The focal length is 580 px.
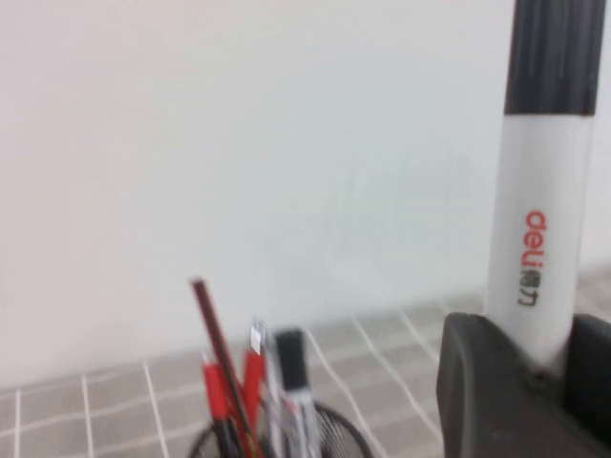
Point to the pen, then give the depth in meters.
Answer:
(540, 210), 0.099 meters

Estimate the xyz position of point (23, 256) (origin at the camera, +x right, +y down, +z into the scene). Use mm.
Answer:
(-201, 14, 425)

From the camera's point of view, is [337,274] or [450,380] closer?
[450,380]

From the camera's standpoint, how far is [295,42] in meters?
0.414

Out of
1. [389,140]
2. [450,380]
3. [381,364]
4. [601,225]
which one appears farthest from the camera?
[601,225]

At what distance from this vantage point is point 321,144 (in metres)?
0.457

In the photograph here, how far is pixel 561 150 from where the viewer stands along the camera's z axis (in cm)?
9.6

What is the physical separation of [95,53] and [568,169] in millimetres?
346

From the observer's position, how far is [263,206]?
0.466 metres

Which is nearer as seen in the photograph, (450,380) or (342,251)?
(450,380)

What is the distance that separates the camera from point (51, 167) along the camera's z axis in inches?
15.81

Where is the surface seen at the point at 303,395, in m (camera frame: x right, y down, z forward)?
(0.002, 0.082, 0.300)

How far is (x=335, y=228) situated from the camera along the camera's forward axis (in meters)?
0.500

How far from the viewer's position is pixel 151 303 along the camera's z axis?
1.552 ft

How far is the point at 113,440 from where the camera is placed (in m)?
0.429

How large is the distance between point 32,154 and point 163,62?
0.108 meters

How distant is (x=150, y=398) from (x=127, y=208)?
0.157 meters

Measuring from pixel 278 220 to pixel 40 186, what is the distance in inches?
7.05
